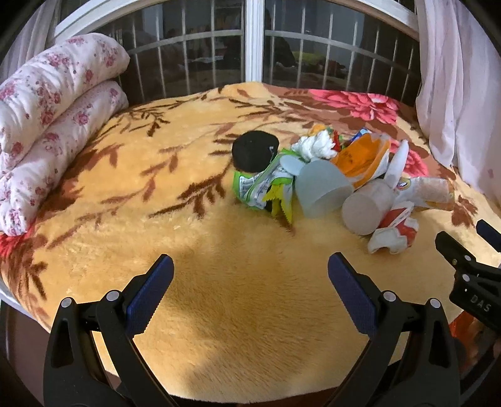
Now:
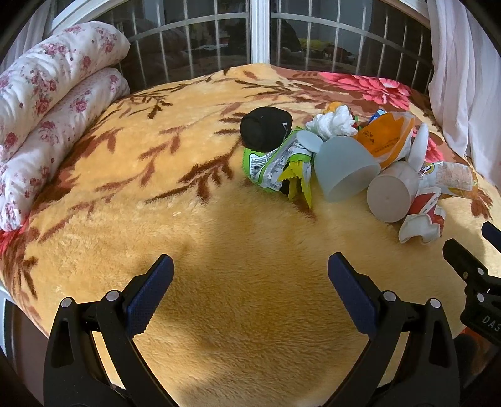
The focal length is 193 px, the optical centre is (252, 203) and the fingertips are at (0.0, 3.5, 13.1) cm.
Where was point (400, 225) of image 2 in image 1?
[370, 237]
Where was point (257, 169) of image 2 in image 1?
[246, 190]
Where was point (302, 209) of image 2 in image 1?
[283, 225]
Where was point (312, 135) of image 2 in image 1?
[294, 159]
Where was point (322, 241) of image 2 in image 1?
[300, 251]
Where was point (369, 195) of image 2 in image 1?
[343, 211]
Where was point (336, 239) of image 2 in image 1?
[312, 250]
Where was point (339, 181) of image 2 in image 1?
[316, 200]
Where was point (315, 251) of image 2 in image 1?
[292, 260]
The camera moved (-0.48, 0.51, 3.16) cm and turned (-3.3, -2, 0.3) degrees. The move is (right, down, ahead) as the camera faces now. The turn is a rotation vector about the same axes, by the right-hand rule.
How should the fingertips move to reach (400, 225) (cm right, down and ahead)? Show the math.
In image 1: (370, 237)
Lens distortion: too large to triangulate
Estimated depth ≈ 14.9 cm
Right of the camera ≈ 14.7 cm
Down from the camera ≈ 2.2 cm
From the fingertips = (right, down, depth) - fingertips = (14.7, 2.2, 14.9) - (0.0, 3.5, 13.1) = (14.7, -1.3, 1.8) cm
Would closing now pinch that exact spot? no
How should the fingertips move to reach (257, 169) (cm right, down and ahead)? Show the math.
In image 1: (246, 190)
Lens distortion: small
Without the rotation = (246, 190) rotated by (3.3, 2, -0.3) degrees = (253, 179)
Shift in y = 179 - 169 = 10 px
Pixels from centre = 179 - 203 = -24 px
Depth = (focal length × move down - pixels from centre × move ahead) / shift = (193 × 0.51 - (-24) × 3.16) / 10 = (98.43 - (-75.84)) / 10 = 174.27 / 10 = 17.4 cm
Right of the camera = (x - centre x) × depth / focal length = (257 - 252) × 17.4 / 193 = 0.5 cm
Down from the camera = (y - centre y) × depth / focal length = (169 - 203) × 17.4 / 193 = -3.1 cm
From the fingertips = (right, down, depth) - fingertips = (0.5, -3.1, 17.4) - (0.0, 3.5, 13.1) = (0.5, -6.6, 4.3) cm
Would closing now pinch that exact spot? no
